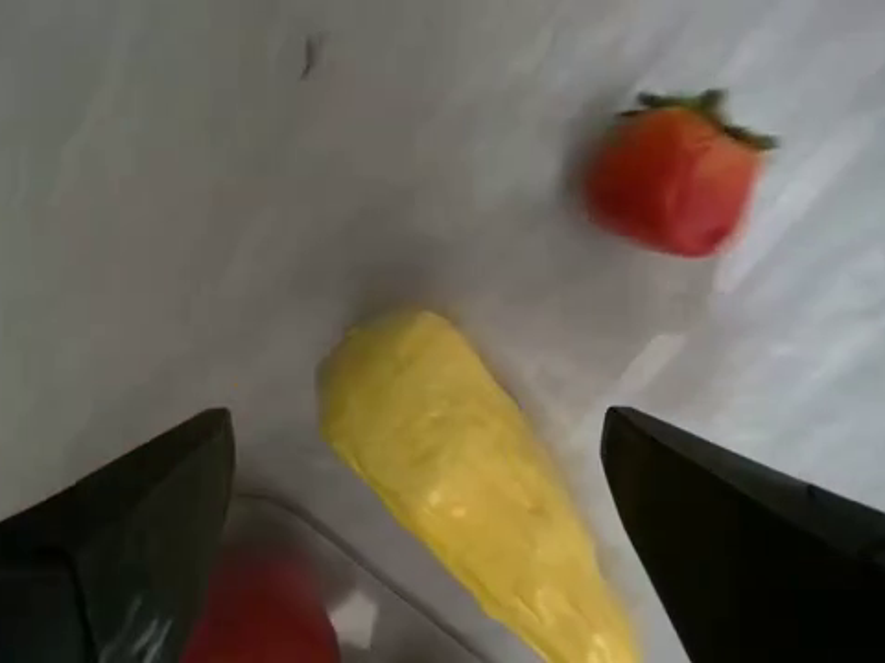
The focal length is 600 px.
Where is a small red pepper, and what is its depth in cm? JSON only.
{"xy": [673, 175], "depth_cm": 11.1}
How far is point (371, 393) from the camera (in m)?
0.125
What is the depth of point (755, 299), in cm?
13.9
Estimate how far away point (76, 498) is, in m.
0.071
